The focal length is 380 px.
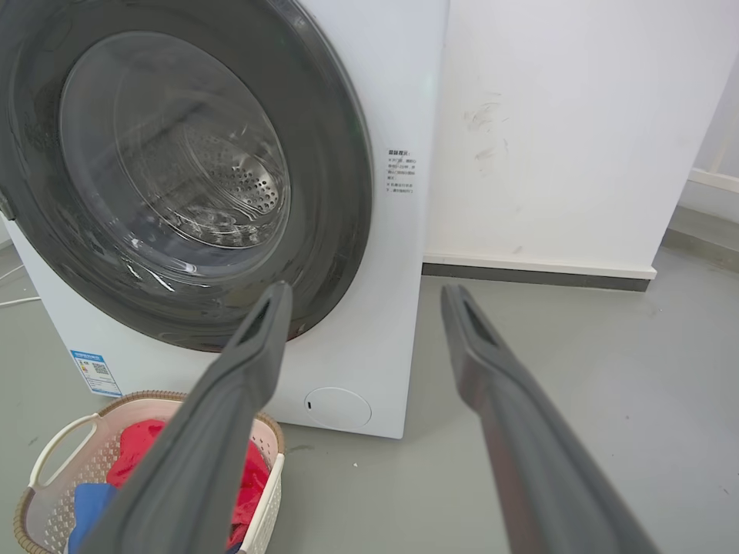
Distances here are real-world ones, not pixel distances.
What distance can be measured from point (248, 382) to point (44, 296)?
2.332 ft

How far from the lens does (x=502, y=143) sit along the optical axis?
93.6cm

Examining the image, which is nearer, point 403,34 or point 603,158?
point 403,34

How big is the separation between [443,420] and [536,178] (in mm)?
641

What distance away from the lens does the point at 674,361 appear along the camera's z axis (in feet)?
2.826

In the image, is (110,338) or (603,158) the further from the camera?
(603,158)

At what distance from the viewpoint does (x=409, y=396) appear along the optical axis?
770 mm

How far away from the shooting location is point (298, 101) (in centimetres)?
35.0

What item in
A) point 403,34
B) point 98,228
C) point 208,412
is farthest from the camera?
point 98,228

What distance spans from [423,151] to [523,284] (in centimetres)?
85.5

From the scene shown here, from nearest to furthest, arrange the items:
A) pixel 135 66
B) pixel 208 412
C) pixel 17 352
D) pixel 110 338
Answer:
pixel 208 412
pixel 135 66
pixel 110 338
pixel 17 352

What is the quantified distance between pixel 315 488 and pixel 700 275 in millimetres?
1271

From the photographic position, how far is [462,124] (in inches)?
36.41

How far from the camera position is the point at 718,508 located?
1.921 ft

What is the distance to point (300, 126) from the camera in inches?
14.37

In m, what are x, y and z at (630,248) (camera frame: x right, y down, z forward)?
(0.707, -0.077, 1.040)

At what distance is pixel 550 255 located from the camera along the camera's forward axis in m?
1.071

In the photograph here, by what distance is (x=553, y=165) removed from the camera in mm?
946

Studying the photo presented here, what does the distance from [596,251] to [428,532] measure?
85.4 centimetres

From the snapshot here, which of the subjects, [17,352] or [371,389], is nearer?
[371,389]

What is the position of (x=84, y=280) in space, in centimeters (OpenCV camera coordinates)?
(-39.7, 0.5, 50.9)

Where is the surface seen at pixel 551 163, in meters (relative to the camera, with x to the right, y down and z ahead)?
(0.449, -0.283, 0.945)

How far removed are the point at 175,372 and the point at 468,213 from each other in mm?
797
